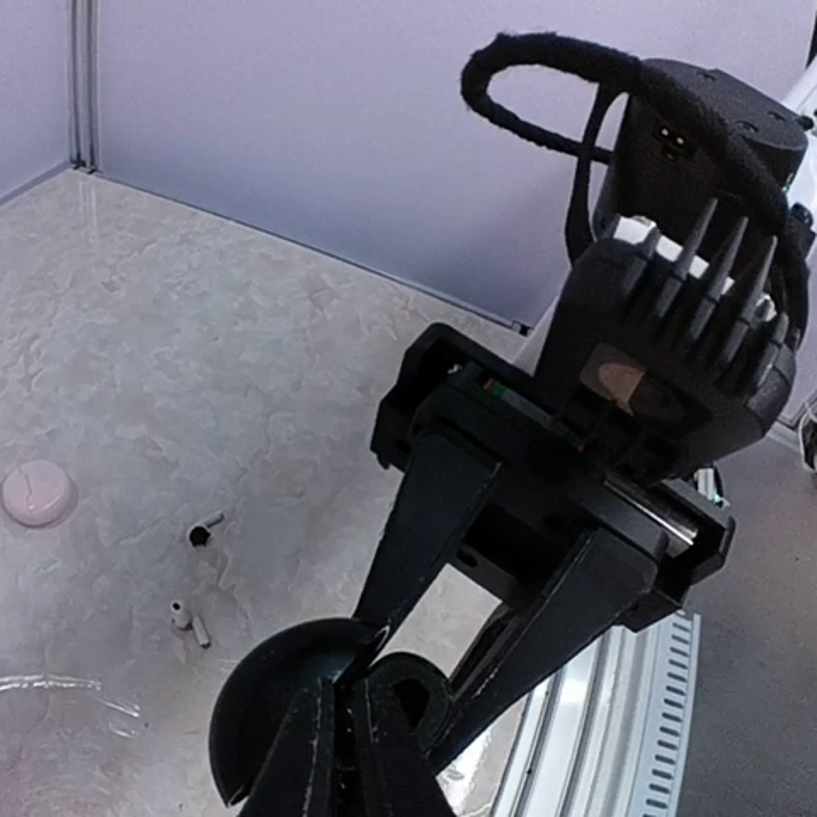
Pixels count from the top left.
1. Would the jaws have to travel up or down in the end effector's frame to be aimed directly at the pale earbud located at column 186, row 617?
down
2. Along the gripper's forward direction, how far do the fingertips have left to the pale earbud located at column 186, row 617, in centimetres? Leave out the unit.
19.1
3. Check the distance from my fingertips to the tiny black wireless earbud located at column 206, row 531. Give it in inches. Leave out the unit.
12.0
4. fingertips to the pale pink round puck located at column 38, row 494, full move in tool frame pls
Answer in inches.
left 7.8, then down 4.9, then forward 9.5
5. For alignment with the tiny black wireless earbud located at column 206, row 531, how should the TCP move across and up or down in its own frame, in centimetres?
left 8.5, then down 15.4
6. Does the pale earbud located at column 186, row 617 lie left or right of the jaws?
left
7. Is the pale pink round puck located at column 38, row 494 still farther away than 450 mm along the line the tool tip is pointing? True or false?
false
